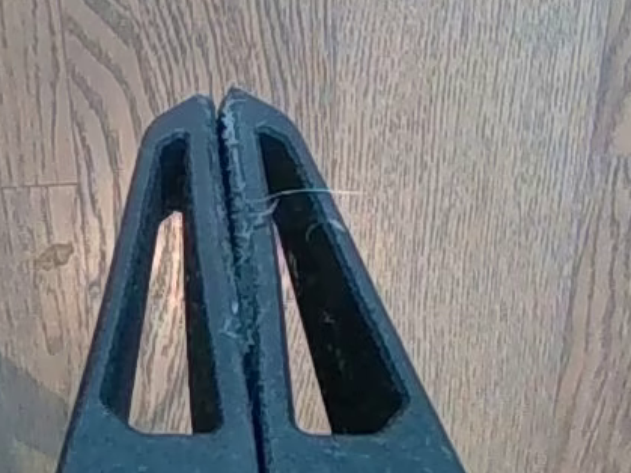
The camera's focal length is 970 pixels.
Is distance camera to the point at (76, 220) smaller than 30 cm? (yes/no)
No
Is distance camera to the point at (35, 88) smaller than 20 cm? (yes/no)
No
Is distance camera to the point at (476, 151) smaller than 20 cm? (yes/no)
No
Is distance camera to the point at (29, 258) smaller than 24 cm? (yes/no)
No
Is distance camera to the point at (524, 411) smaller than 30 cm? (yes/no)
No
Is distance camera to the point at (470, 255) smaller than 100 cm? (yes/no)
Yes
